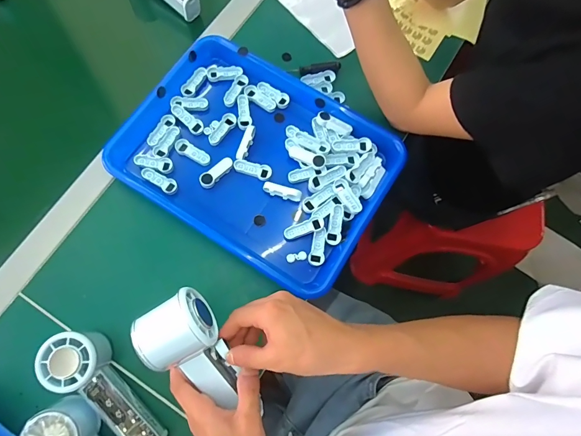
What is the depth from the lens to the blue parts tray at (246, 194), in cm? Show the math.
Edges: (148, 96), (366, 227)
Physical size parallel to the image plane ≈ 34.3 cm
Size in the image = sqrt((366 - 148)^2 + (227 - 96)^2) = 254 px
Focal length ≈ 360 px
Depth = focal length * physical size / size in the image = 360 * 34.3 / 254 = 48.6 cm
